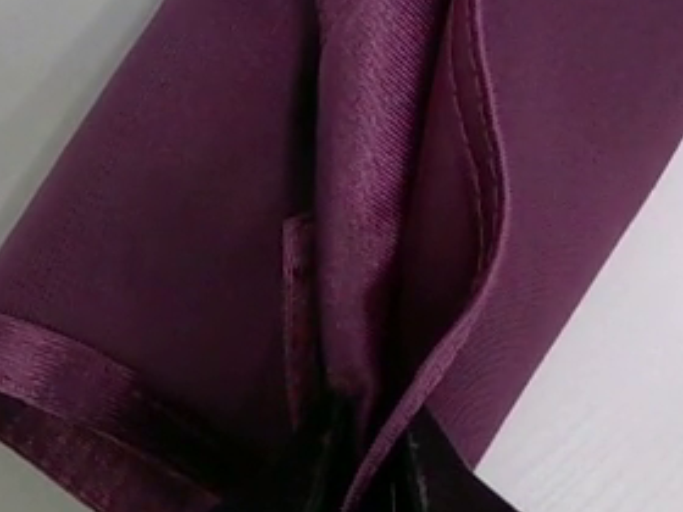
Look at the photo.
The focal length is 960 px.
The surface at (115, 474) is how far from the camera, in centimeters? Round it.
~13 cm
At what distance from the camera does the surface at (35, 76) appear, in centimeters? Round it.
~13 cm
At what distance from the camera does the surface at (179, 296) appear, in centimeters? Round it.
~14 cm
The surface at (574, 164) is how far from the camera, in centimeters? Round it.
~15 cm
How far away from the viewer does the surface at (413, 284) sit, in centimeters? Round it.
~14 cm
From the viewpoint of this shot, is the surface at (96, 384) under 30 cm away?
Yes
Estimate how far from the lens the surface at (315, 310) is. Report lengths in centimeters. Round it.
~14 cm
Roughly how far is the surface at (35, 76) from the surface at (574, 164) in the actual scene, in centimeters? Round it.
~8 cm
